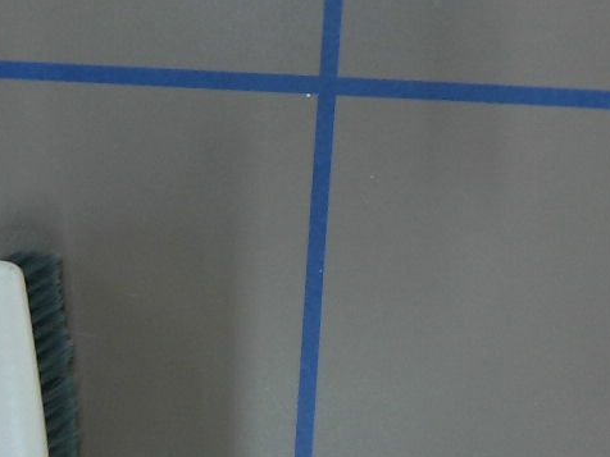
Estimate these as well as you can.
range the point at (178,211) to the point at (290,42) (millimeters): 111
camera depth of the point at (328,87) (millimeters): 328
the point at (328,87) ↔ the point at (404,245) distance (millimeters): 96
